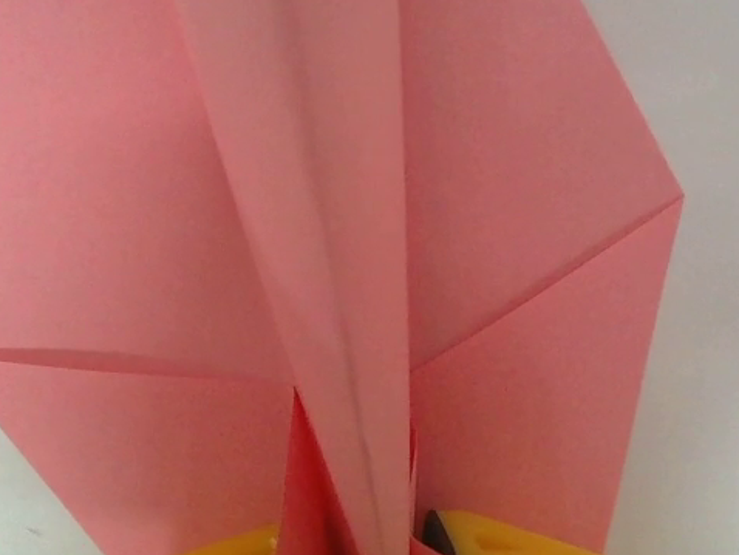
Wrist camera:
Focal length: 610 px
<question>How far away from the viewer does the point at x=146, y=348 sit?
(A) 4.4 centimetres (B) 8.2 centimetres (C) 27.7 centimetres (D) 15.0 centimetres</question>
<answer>B</answer>
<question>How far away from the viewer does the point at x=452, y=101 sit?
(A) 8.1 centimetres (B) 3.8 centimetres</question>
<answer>A</answer>
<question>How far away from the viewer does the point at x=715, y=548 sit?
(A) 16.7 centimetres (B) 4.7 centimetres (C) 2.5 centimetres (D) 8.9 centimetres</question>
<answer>D</answer>
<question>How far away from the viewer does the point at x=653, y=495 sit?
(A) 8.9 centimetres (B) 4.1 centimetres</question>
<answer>A</answer>
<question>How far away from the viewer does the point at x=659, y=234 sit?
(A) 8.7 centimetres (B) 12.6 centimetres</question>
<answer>A</answer>
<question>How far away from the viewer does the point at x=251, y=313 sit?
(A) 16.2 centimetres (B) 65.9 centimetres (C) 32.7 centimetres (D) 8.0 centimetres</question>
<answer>D</answer>
